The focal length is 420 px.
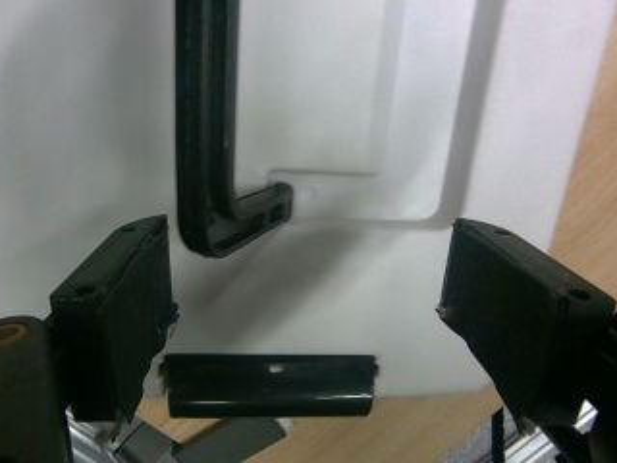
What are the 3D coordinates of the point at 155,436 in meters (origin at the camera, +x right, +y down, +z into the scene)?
(-0.063, 0.085, 0.167)

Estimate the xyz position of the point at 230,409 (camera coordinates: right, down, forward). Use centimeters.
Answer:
(-2.5, 5.6, 13.0)

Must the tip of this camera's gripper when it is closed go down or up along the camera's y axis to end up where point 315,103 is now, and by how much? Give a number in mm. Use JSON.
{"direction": "up", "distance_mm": 43}

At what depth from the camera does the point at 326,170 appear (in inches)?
4.80

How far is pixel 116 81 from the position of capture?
10.6 centimetres

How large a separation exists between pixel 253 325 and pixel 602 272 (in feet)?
0.468

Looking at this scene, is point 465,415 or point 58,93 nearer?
point 58,93

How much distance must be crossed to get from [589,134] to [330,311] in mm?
114

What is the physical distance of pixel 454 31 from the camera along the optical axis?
0.385ft

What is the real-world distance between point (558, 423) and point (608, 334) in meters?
0.018

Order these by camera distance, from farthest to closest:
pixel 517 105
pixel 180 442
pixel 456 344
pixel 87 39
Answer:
pixel 180 442 → pixel 456 344 → pixel 517 105 → pixel 87 39

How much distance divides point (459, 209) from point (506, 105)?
32mm

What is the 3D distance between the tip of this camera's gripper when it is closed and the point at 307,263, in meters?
0.014

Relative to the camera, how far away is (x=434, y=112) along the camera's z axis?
12.3cm

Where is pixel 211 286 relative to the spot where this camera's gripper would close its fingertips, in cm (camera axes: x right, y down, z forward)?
(-2.9, 0.9, 1.1)

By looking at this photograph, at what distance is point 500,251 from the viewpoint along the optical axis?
0.086 m

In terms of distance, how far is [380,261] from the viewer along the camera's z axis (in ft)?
0.432

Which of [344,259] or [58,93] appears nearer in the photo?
[58,93]

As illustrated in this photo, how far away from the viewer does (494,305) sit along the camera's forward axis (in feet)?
0.285

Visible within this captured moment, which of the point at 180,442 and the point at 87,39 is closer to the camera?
the point at 87,39

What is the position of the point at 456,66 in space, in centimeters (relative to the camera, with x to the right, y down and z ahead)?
(4.1, -4.6, 12.0)

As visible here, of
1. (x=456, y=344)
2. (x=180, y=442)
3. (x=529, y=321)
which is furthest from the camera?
(x=180, y=442)

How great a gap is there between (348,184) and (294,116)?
2.5 centimetres

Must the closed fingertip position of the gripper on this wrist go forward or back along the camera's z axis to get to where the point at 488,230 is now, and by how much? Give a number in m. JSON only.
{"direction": "back", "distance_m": 0.020}

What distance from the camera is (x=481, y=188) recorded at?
5.10 inches

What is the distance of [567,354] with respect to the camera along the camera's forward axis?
2.89 inches

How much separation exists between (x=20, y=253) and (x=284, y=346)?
8.4cm
